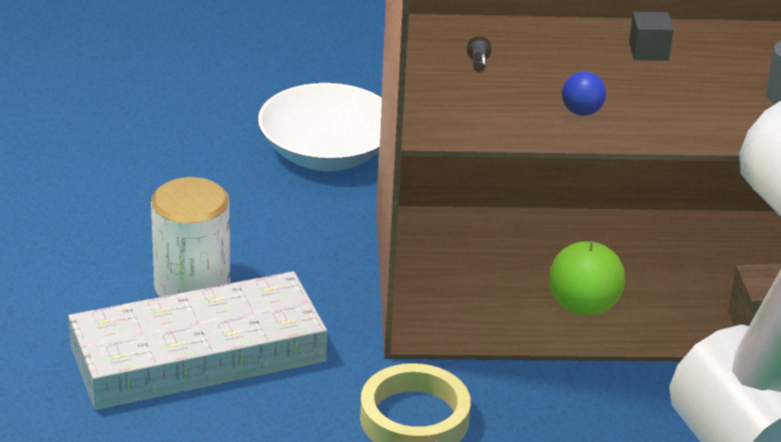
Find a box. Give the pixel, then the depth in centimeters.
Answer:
[196, 340], 171.2 centimeters

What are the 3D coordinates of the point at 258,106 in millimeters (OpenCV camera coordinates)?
(-150, -130, 2119)

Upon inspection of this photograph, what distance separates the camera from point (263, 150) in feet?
6.711

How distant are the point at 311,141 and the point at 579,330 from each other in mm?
419

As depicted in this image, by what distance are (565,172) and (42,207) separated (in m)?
0.546

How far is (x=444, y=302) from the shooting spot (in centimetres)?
182.8

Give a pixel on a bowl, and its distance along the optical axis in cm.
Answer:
(323, 125), 207.8 cm

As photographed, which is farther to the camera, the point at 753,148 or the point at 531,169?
the point at 531,169

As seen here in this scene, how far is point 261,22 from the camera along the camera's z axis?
227.7 centimetres

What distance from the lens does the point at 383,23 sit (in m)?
2.288

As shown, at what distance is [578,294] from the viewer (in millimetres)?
1781

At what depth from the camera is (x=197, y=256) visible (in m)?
1.771

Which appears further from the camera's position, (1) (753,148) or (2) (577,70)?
(2) (577,70)

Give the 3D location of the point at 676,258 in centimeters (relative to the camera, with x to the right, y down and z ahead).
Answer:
(29.2, 3.8, 190.4)

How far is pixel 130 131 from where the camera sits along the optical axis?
6.778 feet

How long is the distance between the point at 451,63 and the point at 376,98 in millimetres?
321

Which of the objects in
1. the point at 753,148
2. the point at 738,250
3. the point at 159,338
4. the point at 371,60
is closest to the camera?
the point at 753,148

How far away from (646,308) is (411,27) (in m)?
0.359

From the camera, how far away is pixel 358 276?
6.120ft
